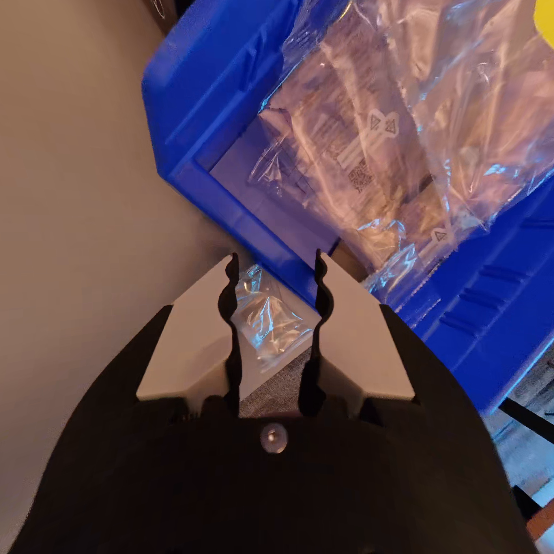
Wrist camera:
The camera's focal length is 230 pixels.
The depth of the point at (491,127) is 12.3 cm.
The camera sees the point at (366,223) at a depth of 14.8 cm.
The depth of the point at (531,264) is 15.5 cm.
The straight-line distance between the point at (531,264) and the point at (417,400) is 16.8 cm.
The estimated depth of the point at (2,3) from the camera is 11.2 cm.
Measured from the camera, the point at (417,400) is 6.1 cm away.
Seen from the camera, the point at (97,56) lies at a depth of 12.6 cm.
